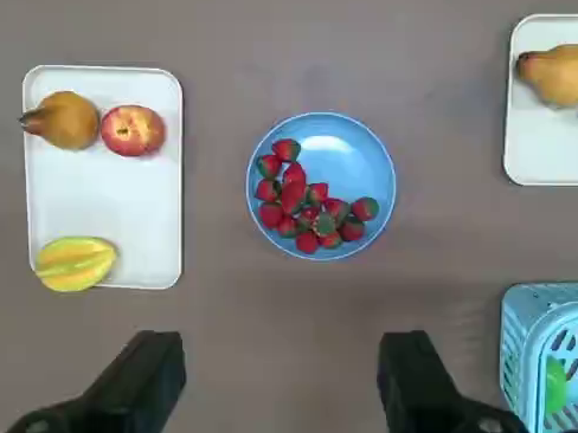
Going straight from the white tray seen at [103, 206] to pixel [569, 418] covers 0.711 meters.
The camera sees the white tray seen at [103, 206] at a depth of 0.663 meters.
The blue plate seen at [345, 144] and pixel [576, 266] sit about 0.364 meters from each other.
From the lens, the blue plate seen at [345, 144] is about 0.611 meters away.
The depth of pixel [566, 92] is 0.525 meters.
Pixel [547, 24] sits 0.560 meters from the camera.
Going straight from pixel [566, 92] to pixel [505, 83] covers 0.079 meters.
